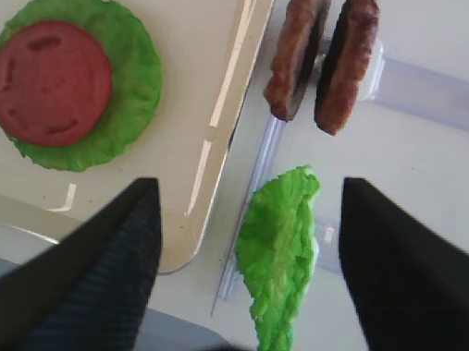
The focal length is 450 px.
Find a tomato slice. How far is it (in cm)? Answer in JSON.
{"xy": [50, 73], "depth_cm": 30.3}
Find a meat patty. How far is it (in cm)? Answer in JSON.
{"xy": [307, 9], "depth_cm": 23.7}
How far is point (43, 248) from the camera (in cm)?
33.5
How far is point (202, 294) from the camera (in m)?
0.334
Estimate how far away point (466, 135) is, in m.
0.322
